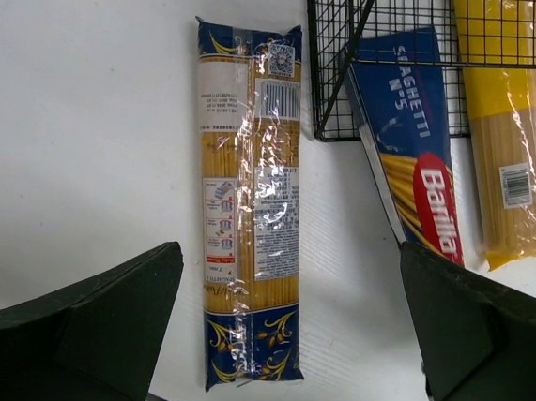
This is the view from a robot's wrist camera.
**Does the direction the gripper faces take it within 1.6cm of the spaghetti pack seen at column 249, row 68?
1. Yes 2. No**
2

**How far the fingers are from the long yellow bag seen at column 501, row 12?
1. 14.2cm 2. 28.9cm**
2

**How much more must the gripper move forward for its fingers to be level with the spaghetti pack seen at column 249, row 68?
1. 8.1cm 2. 32.9cm 3. 16.3cm**
3

